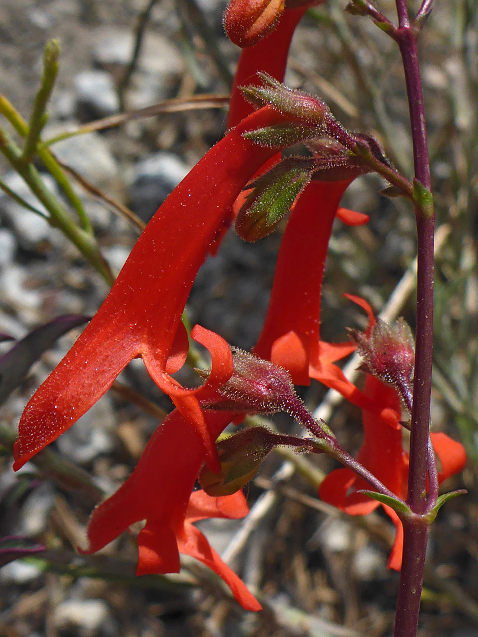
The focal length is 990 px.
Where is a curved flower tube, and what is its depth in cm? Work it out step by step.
Pixel: (153, 300)
Endpoints: (16, 468), (271, 109)
Apparent span = √((271 - 16)² + (468 - 109)²) = 440 px
Real span ≈ 2.8 cm
Depth = focal length · real span / apparent span = 990 · 2.8 / 440 = 6.3 cm
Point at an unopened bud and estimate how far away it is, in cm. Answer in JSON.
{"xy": [246, 458], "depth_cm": 6.6}
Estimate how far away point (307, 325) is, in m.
0.072
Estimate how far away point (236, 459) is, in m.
0.066
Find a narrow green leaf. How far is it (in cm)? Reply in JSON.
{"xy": [388, 501], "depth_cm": 6.2}
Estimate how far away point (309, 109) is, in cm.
6.2
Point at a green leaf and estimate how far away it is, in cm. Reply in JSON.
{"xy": [444, 501], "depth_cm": 6.3}
